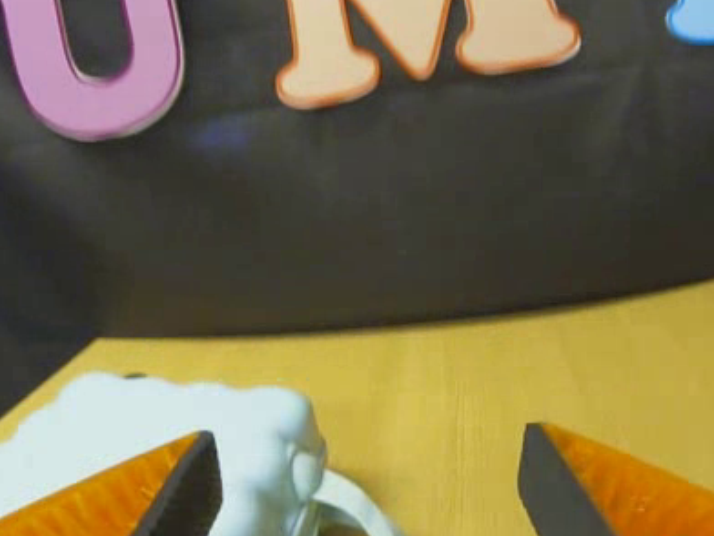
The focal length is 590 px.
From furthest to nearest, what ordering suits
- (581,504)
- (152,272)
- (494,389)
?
(152,272)
(494,389)
(581,504)

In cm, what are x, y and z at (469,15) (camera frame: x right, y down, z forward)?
(12.0, -30.0, 55.4)

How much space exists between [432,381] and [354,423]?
0.096 meters

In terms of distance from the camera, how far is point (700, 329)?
0.530 m

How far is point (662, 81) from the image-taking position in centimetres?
56.1

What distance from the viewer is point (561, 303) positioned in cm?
69.2

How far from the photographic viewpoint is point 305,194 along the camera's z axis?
66.7 centimetres

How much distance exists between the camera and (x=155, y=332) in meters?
0.803

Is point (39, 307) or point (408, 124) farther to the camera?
point (39, 307)

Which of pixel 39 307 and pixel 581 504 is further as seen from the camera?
pixel 39 307

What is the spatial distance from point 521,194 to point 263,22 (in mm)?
364

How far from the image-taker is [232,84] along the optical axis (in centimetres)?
60.9

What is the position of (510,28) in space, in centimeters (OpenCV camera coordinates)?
(16.5, -28.5, 55.4)

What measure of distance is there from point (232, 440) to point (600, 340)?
41.5 cm

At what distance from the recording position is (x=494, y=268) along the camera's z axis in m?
0.694

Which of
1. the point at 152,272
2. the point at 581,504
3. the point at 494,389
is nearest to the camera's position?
the point at 581,504

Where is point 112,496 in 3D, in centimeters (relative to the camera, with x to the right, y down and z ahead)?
(-5.2, 5.7, 10.9)

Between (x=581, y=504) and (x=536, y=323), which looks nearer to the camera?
(x=581, y=504)

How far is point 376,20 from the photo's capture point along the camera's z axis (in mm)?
563

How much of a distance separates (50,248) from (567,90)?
28.35 inches

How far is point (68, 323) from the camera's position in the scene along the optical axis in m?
0.827

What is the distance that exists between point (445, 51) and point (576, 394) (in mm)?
415

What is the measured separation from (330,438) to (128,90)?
0.490m
